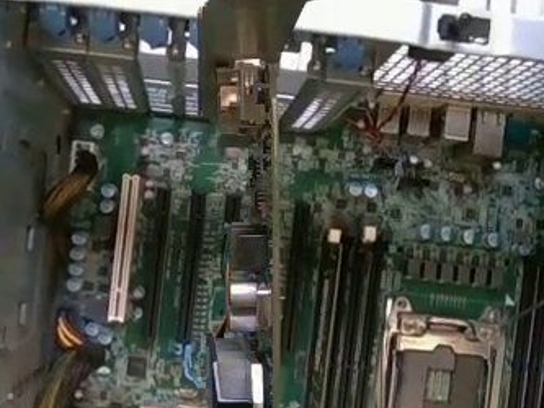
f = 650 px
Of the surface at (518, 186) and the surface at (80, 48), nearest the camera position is the surface at (80, 48).
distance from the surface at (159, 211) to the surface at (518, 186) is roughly two hundred seventeen millimetres
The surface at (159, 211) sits three hundred seventy-six millimetres from the camera.
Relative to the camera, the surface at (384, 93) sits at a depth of three hundred sixty-eight millimetres.
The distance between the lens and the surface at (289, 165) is three hundred ninety-two millimetres.
